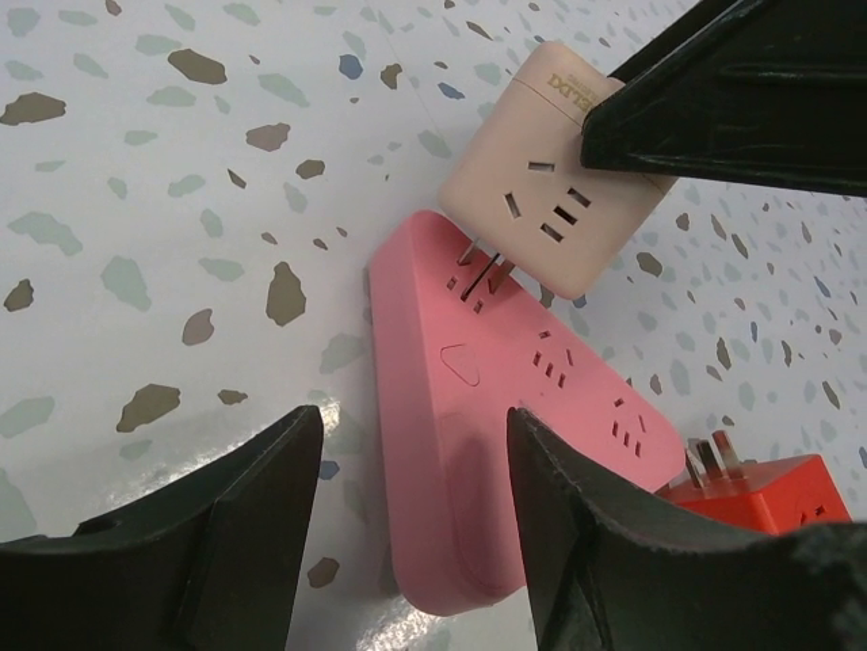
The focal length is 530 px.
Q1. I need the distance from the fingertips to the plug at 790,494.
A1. Around 0.153 metres.

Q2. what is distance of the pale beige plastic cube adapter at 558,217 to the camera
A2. Around 0.155 metres.

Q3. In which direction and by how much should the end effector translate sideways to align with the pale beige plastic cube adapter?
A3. Right: 0.043 metres.

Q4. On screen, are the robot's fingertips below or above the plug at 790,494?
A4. Above.

